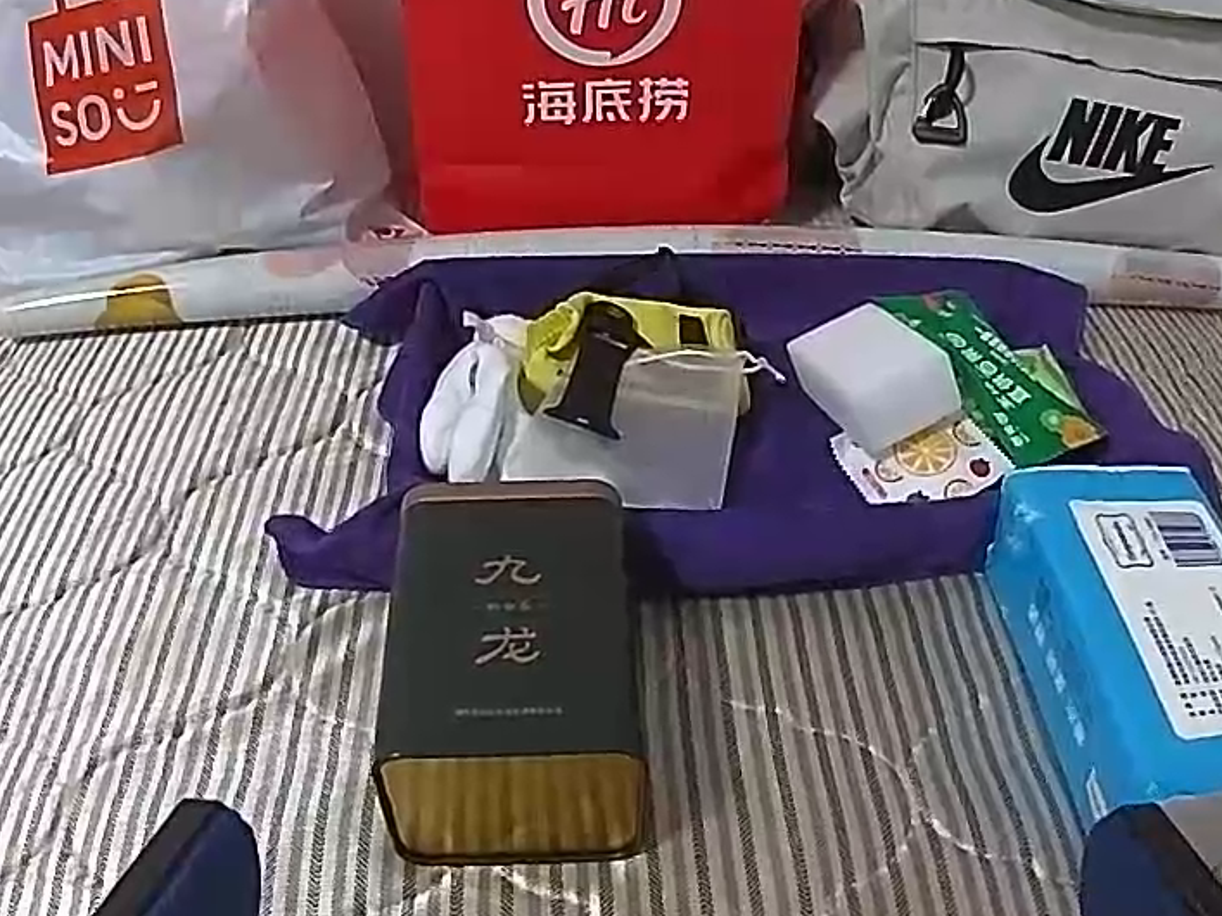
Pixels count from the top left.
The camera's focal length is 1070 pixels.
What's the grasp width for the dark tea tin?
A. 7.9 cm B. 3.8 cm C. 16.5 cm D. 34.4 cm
A.
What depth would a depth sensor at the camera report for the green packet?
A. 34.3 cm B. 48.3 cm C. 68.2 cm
B.
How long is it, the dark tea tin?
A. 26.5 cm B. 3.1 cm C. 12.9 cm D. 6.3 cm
C.
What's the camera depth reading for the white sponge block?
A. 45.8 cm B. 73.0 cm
A.
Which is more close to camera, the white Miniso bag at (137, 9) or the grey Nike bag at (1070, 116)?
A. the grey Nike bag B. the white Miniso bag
B.
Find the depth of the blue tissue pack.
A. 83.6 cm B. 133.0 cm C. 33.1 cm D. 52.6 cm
C.
